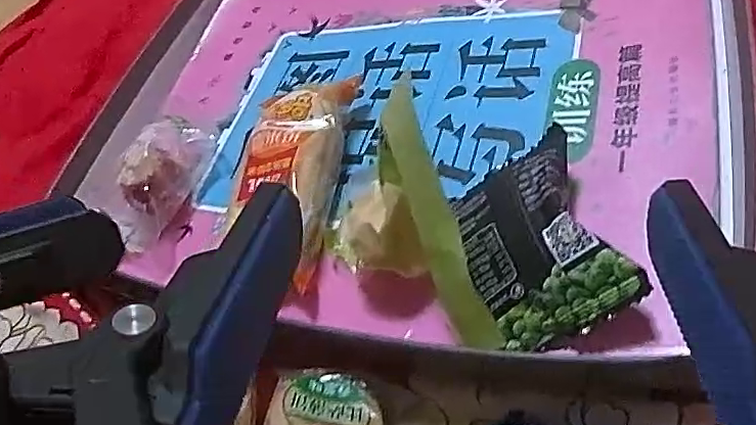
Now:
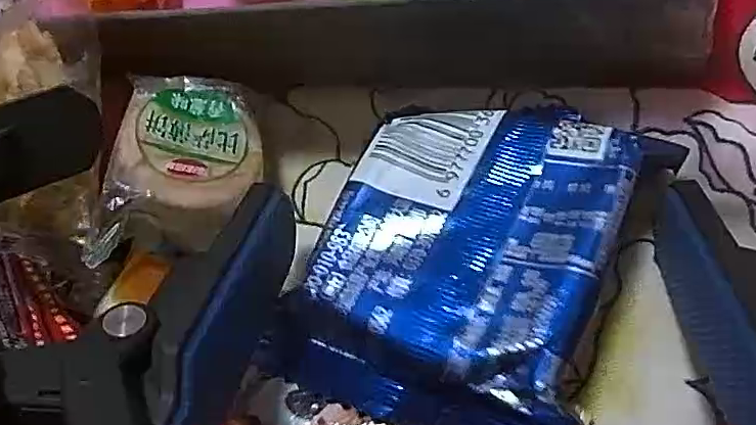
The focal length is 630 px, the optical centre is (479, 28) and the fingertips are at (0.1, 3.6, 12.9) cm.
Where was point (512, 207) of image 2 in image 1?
out of view
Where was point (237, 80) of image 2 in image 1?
[365, 369]
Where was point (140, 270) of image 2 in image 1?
out of view
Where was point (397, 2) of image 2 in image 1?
[505, 355]
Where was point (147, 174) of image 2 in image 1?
out of view
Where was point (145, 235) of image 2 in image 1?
out of view
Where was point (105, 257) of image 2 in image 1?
out of view
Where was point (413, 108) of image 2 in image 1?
[514, 416]
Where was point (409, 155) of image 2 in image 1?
out of view
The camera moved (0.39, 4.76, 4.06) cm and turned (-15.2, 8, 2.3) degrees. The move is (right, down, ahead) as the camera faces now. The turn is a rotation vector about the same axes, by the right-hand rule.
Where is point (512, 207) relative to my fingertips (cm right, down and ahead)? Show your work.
Same point in image 1: out of view, so can't triangulate
Depth by eye: about 9.9 cm
Right of the camera = (x - centre x) * depth / focal length = (512 - 479) * 9.9 / 630 = 0.5 cm
Down from the camera = (y - centre y) * depth / focal length = (207 - 28) * 9.9 / 630 = 2.8 cm
From the fingertips = (right, down, depth) - fingertips = (0.5, 2.8, 9.9) - (0.1, 3.6, 12.9) = (0.4, -0.8, -3.0) cm
Is that point where the fingertips would close? maybe
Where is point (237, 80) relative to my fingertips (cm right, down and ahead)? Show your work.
Same point in image 1: (365, 369)
Lens distortion: too large to triangulate
Depth by eye: about 15.4 cm
Right of the camera: about -6.2 cm
Down from the camera: about 1.3 cm
From the fingertips = (right, down, depth) - fingertips = (-6.2, 1.3, 15.4) - (0.1, 3.6, 12.9) = (-6.3, -2.3, 2.5) cm
Is that point where the fingertips would close? no
